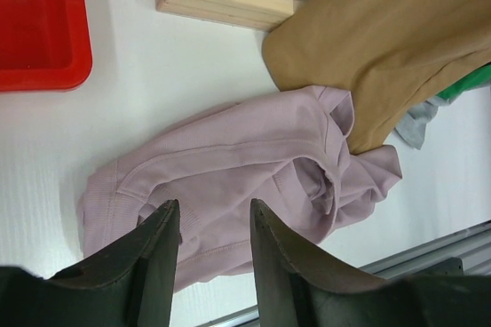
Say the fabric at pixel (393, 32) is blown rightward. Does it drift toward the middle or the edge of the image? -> the edge
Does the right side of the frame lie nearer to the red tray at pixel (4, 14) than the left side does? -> no
